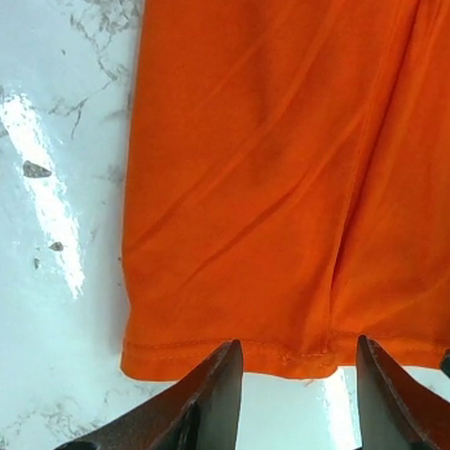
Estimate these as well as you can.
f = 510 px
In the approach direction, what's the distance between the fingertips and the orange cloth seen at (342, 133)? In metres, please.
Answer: 0.13
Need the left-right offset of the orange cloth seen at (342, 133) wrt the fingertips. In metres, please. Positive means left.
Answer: -0.02
